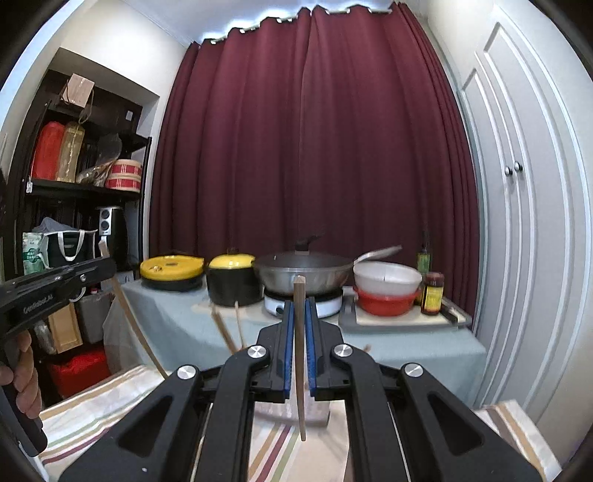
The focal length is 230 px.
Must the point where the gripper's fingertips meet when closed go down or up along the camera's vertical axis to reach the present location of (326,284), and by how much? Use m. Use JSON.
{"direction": "down", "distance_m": 0.058}

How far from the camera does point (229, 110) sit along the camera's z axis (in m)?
1.098

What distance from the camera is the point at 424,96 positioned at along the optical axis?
2.462ft

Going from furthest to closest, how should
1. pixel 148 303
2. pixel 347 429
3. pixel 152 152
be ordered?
pixel 152 152 > pixel 148 303 > pixel 347 429

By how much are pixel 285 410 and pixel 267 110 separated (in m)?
1.244

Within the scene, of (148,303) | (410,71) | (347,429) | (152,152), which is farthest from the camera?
(152,152)

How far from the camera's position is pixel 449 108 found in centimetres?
68.1

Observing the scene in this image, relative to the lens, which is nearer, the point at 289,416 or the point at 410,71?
the point at 289,416

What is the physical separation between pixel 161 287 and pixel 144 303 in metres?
0.098

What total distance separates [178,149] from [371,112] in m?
1.116

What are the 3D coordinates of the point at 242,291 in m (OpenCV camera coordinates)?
(-0.193, 0.139, 0.749)

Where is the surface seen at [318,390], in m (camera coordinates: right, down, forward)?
(0.006, 0.045, 0.062)

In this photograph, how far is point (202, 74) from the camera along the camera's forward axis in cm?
109.3

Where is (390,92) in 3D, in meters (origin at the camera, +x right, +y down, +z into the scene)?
(0.464, -0.810, 0.880)

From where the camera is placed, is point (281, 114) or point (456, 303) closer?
point (456, 303)

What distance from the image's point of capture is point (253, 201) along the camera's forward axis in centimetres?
110.9

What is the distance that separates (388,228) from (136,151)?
5.073 feet

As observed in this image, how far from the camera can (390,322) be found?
58.3 cm

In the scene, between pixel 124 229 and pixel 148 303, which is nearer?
pixel 148 303

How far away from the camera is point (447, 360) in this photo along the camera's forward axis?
1.416 ft

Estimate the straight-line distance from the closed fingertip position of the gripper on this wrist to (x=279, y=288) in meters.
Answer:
0.510

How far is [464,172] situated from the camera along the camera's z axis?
0.698 meters

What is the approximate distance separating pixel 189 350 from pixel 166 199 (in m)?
0.938

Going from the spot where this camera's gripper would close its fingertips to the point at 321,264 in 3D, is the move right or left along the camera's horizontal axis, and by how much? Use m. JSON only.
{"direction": "right", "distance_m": 0.061}

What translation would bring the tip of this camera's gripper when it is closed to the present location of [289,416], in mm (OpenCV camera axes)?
(-20, 280, 216)

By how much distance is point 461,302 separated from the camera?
2.400ft

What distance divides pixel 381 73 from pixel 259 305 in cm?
127.2
